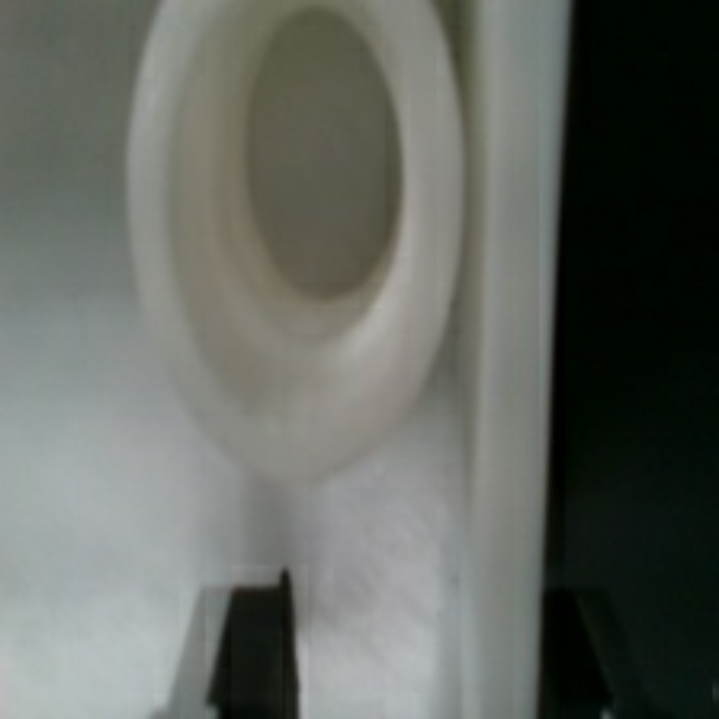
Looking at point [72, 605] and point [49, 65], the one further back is point [72, 605].
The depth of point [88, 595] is 10.6 cm.
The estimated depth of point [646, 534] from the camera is 10.1 cm.
